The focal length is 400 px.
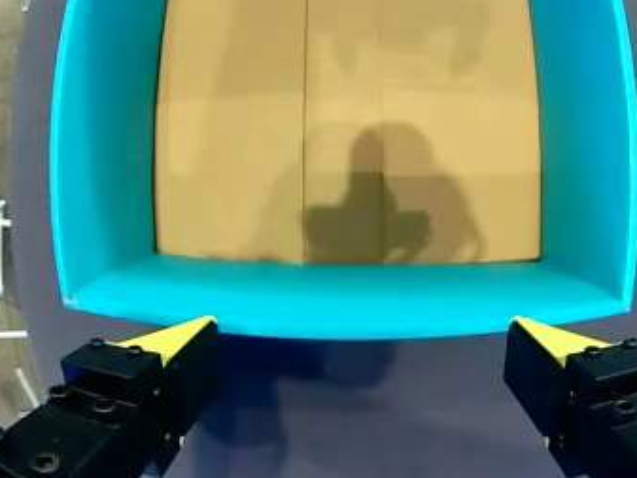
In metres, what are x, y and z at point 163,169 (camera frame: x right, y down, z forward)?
(-0.146, -0.060, 0.351)

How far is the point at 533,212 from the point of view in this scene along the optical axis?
0.319 metres

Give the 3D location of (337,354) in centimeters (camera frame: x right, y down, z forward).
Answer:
(1.6, 10.9, 36.6)

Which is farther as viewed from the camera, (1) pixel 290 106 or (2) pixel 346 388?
(2) pixel 346 388

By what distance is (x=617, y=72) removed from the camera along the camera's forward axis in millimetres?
178

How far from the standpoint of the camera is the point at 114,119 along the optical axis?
0.280 meters

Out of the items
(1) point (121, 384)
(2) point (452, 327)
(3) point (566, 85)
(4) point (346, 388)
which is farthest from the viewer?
(4) point (346, 388)

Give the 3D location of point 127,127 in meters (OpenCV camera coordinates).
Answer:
(-0.164, -0.087, 0.302)

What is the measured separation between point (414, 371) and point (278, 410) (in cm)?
14.2

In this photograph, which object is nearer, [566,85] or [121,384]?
[121,384]

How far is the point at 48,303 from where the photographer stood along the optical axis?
402 mm

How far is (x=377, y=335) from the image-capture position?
0.695 ft

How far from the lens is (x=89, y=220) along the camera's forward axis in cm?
25.8

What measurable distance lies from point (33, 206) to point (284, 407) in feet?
1.177

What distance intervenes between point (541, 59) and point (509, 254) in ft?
0.583

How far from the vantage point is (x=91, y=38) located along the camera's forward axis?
231 mm

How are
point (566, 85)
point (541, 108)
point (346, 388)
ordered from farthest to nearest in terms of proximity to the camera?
point (346, 388) > point (541, 108) > point (566, 85)

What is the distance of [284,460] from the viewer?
0.395 m

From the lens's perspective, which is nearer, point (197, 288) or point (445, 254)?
point (197, 288)

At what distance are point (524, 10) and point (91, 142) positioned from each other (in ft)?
1.268

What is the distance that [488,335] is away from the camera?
1.140 ft

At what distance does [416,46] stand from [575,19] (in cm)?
14.0

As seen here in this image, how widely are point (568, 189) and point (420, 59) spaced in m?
0.167
